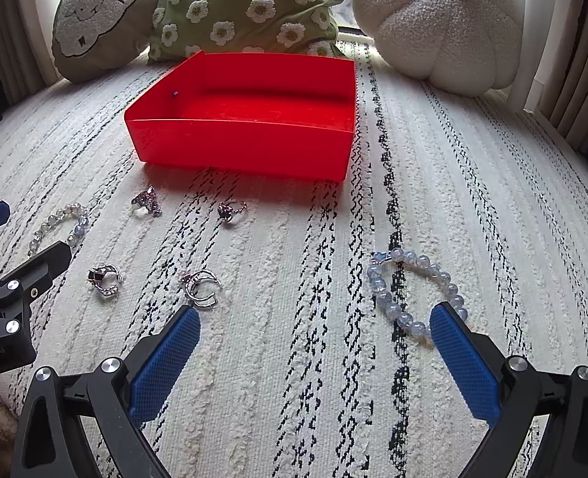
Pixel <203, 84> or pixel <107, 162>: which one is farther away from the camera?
Pixel <203, 84>.
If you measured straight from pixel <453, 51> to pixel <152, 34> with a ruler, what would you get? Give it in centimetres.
Approx. 55cm.
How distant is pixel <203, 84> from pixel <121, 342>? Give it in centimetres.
Approx. 32cm.
